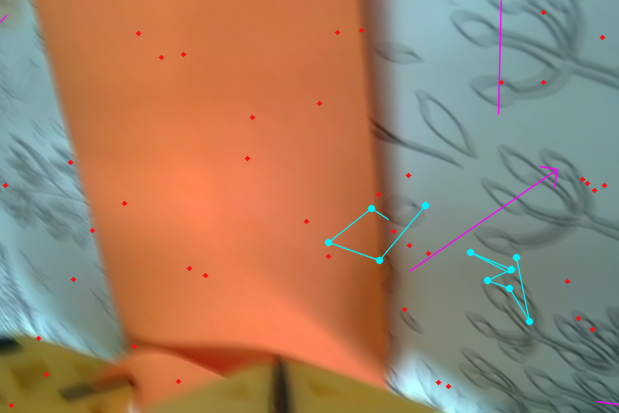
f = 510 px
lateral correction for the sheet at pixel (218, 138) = Left.
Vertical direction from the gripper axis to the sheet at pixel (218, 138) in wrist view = Up.
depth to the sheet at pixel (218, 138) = 10 cm.
